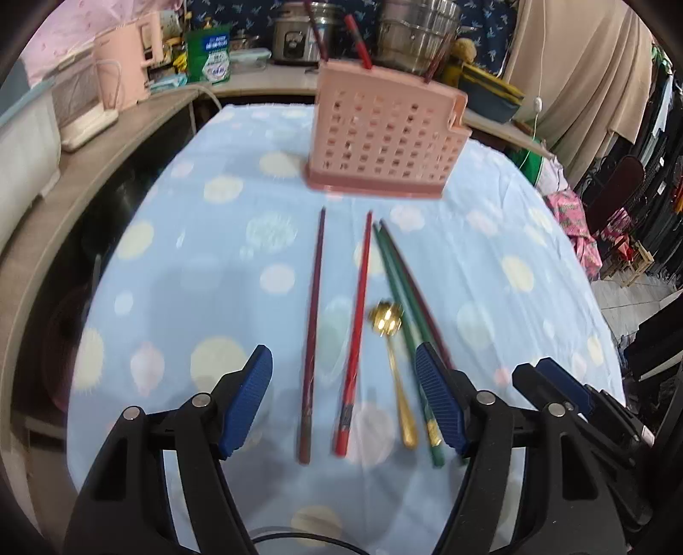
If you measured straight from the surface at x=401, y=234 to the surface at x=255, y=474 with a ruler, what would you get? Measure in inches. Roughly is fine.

~10 inches

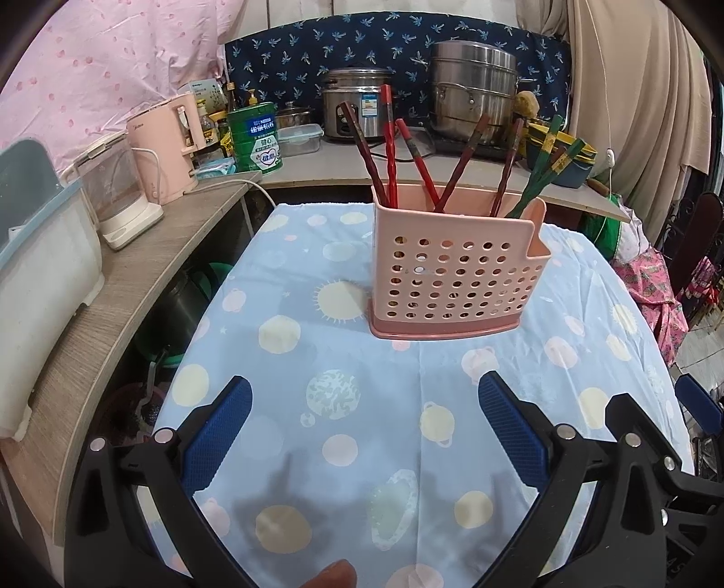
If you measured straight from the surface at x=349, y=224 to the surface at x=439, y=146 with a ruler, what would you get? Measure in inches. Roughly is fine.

~18 inches

